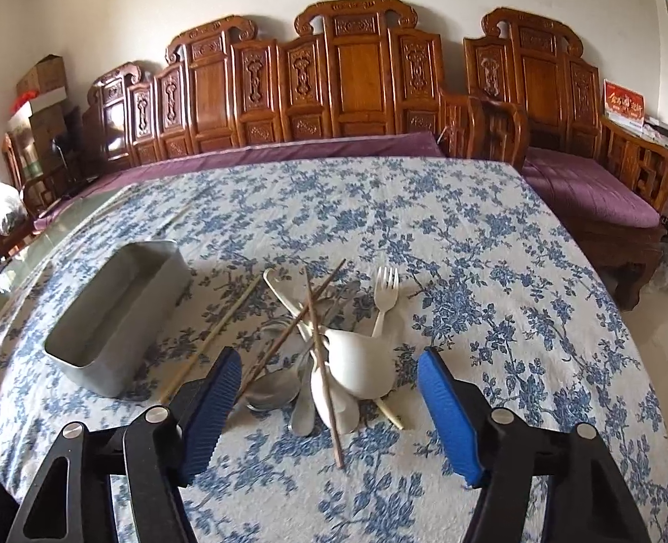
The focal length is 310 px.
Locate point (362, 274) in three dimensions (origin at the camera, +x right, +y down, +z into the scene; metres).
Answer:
(0.033, 0.003, 0.364)

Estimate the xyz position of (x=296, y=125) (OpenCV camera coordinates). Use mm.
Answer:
(-161, -633, 1248)

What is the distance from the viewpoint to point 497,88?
1.015m

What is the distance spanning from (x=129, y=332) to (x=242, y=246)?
0.211 meters

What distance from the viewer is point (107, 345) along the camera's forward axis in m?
0.231

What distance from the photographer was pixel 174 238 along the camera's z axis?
48.4cm

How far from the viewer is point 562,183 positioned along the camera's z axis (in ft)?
2.336

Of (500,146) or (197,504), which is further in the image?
(500,146)

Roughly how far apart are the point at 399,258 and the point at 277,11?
1.371 m

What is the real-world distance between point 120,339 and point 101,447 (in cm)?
24.1

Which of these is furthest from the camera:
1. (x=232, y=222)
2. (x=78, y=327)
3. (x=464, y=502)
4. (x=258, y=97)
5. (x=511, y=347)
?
(x=258, y=97)

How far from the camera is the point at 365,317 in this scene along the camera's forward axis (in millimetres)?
311

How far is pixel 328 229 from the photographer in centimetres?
44.9

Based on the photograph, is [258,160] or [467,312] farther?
[258,160]

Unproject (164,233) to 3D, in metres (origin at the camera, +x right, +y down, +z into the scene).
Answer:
(-0.304, -0.069, 0.501)

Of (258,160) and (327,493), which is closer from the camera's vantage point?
(327,493)

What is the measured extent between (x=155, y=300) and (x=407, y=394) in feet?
0.914

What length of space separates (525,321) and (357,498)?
0.235m

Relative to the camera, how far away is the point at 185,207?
575 mm

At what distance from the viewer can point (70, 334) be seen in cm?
27.7

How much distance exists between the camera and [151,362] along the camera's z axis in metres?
0.282

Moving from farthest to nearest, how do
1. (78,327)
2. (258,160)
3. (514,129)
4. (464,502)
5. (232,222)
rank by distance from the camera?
(258,160), (514,129), (232,222), (78,327), (464,502)

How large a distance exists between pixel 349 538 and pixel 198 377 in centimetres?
19.8
